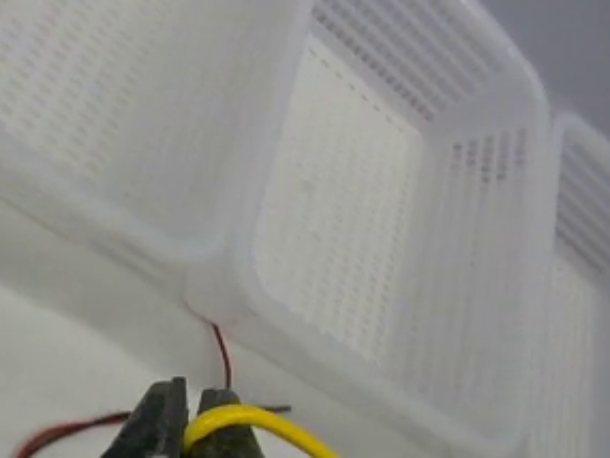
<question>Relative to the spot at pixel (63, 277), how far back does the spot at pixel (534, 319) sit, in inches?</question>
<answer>5.3 in</answer>
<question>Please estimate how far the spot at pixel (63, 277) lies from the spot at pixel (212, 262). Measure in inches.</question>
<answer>4.2 in</answer>
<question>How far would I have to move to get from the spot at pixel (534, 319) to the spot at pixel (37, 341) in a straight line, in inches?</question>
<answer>13.8 in</answer>
